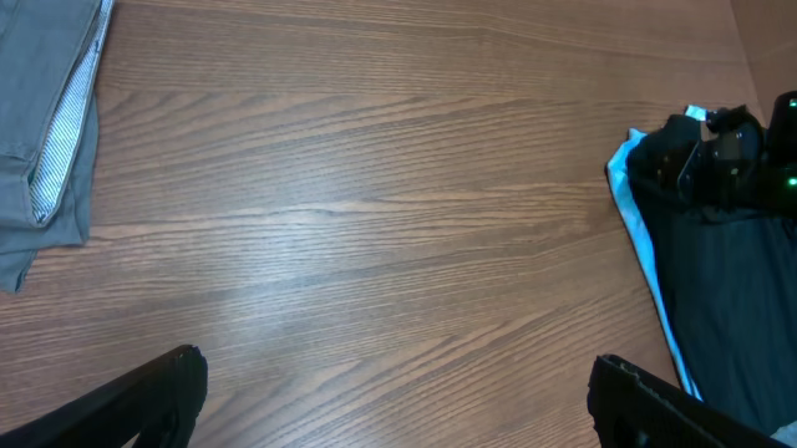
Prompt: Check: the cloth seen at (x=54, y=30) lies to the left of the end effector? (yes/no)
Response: Yes.

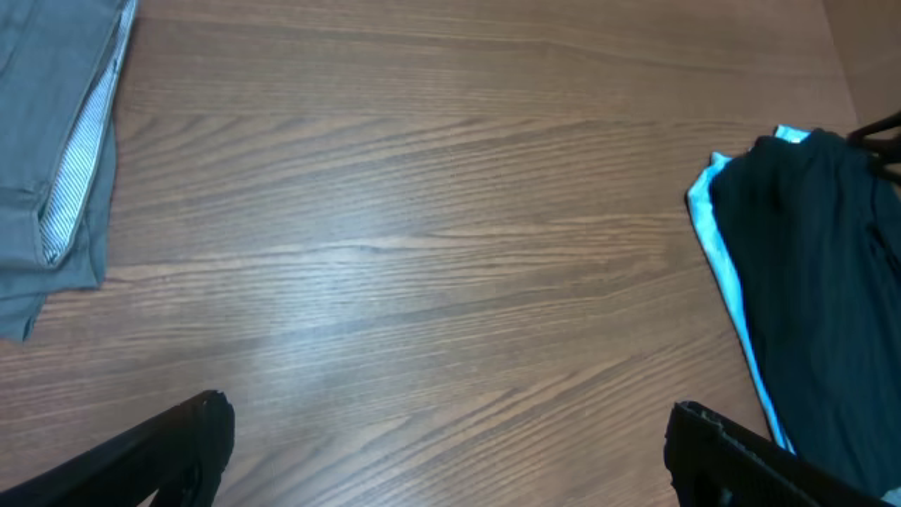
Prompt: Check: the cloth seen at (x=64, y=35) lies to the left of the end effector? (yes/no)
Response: Yes.

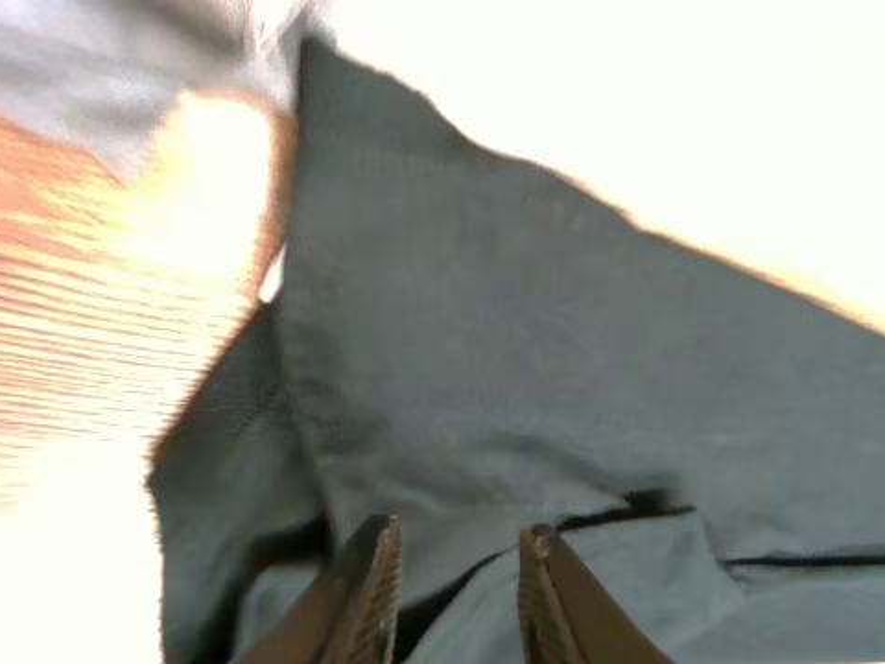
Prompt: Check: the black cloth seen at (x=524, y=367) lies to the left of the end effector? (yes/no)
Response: No.

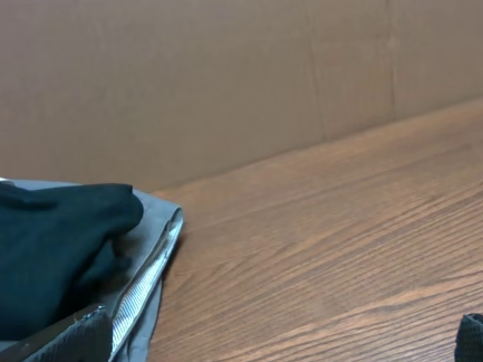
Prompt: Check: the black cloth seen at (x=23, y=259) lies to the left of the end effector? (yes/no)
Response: Yes.

